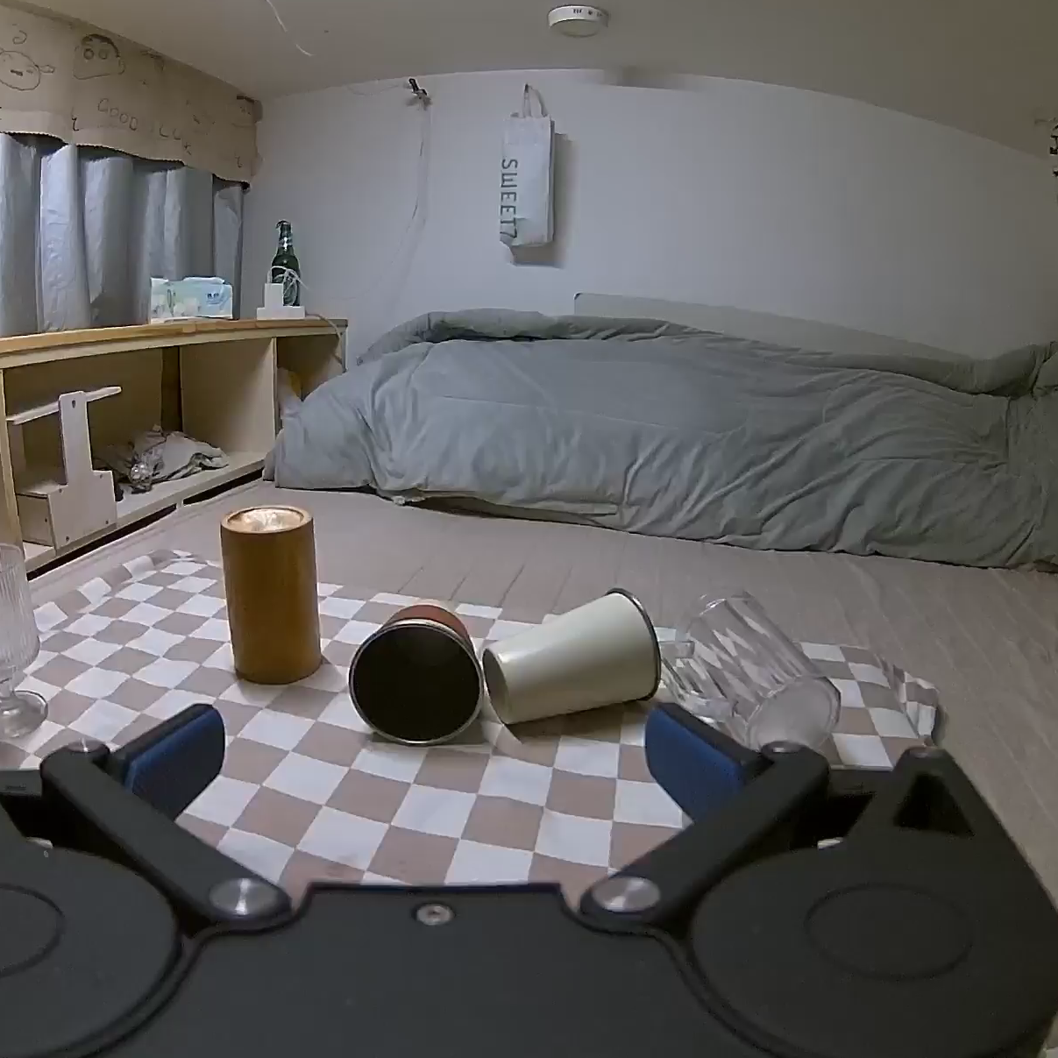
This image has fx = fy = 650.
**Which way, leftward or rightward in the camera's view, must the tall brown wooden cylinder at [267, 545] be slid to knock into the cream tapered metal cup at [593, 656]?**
Rightward.

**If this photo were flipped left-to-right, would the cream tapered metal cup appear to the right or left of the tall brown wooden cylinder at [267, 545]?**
Left.

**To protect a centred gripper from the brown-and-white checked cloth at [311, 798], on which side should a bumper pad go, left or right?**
Left.

